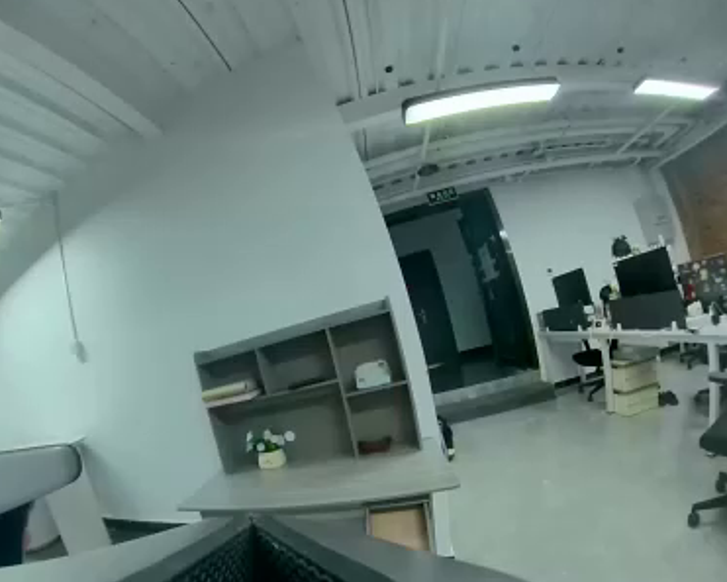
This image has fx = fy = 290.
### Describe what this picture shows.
It shows a tilted view of an office with a grey shelved desk against a white wall, an open dark doorway, and workstations with monitors on the right.

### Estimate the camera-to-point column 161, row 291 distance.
The depth is 126 centimetres.

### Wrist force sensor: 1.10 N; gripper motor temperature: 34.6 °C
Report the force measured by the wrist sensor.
The wrist force sensor reads 1.10 N.

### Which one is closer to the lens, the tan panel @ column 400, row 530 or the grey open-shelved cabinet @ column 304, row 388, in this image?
The tan panel.

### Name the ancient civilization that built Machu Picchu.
Machu Picchu was built by the Inca civilization.

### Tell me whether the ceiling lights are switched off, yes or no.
No, they are on.

